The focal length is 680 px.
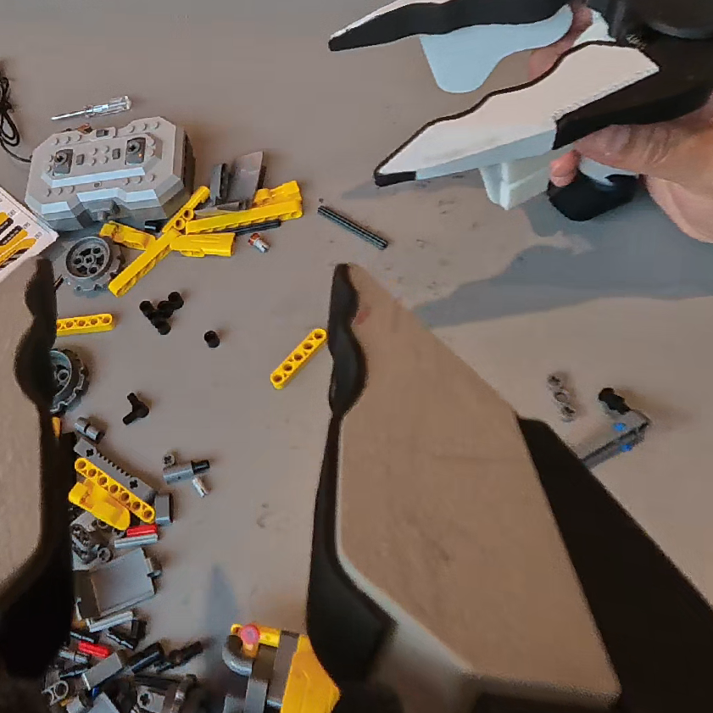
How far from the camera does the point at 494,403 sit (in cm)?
10.2

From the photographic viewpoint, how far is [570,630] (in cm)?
7.4

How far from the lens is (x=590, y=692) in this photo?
69 millimetres

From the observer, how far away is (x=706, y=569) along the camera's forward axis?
0.330 meters

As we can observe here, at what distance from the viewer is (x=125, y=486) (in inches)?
13.47

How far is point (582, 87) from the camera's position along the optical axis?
27.2cm
